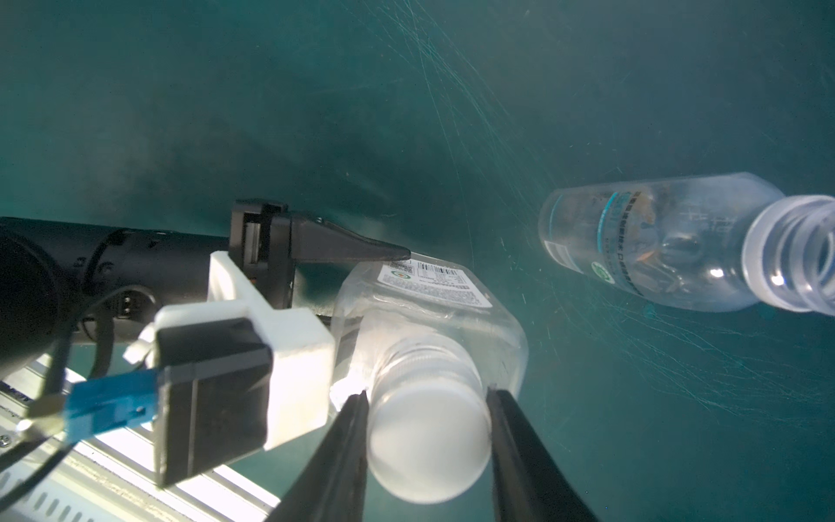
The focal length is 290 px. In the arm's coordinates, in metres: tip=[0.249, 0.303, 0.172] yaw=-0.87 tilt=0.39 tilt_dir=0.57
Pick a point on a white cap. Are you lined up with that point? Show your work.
White cap: at (429, 452)
Going straight down, the gripper lands at: (419, 411)
Gap right in the picture ≈ 0.003 m
Gap up in the picture ≈ -0.005 m
Picture right, in the arm's axes = (cos(yaw), sin(yaw)) = (cos(-0.87), sin(-0.87)) = (0.645, -0.764)
Picture up, in the arm's axes = (-sin(yaw), cos(yaw)) = (0.764, 0.645)
Move = gap right × picture right + gap up × picture up = 0.003 × (0.645, -0.764) + (-0.005) × (0.764, 0.645) = (-0.002, -0.006) m
Goal = tip + move = (0.249, 0.303) + (-0.002, -0.006) = (0.247, 0.297) m
Distance to move = √((-0.002)² + (-0.006)²) = 0.006 m
Lined up (within 0.02 m)? 0.006 < 0.02, so yes
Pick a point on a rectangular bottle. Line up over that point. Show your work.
Rectangular bottle: at (434, 292)
Going straight down, the gripper lands at: (419, 411)
Gap right in the picture ≈ 0.010 m
Gap up in the picture ≈ 0.024 m
Picture right, in the arm's axes = (cos(yaw), sin(yaw)) = (cos(-0.87), sin(-0.87)) = (0.645, -0.764)
Picture up, in the arm's axes = (-sin(yaw), cos(yaw)) = (0.764, 0.645)
Move = gap right × picture right + gap up × picture up = 0.010 × (0.645, -0.764) + 0.024 × (0.764, 0.645) = (0.025, 0.008) m
Goal = tip + move = (0.249, 0.303) + (0.025, 0.008) = (0.274, 0.311) m
Distance to move = √(0.025² + 0.008²) = 0.026 m
Already lined up (within 0.02 m)? 0.026 ≥ 0.02, so no
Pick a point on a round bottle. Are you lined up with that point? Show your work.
Round bottle: at (655, 253)
Going straight down, the gripper lands at: (419, 411)
Gap right in the picture ≈ 0.120 m
Gap up in the picture ≈ 0.043 m
Picture right, in the arm's axes = (cos(yaw), sin(yaw)) = (cos(-0.87), sin(-0.87)) = (0.645, -0.764)
Picture up, in the arm's axes = (-sin(yaw), cos(yaw)) = (0.764, 0.645)
Move = gap right × picture right + gap up × picture up = 0.120 × (0.645, -0.764) + 0.043 × (0.764, 0.645) = (0.110, -0.064) m
Goal = tip + move = (0.249, 0.303) + (0.110, -0.064) = (0.359, 0.239) m
Distance to move = √(0.110² + (-0.064)²) = 0.127 m
Lined up (within 0.02 m)? 0.127 ≥ 0.02, so no
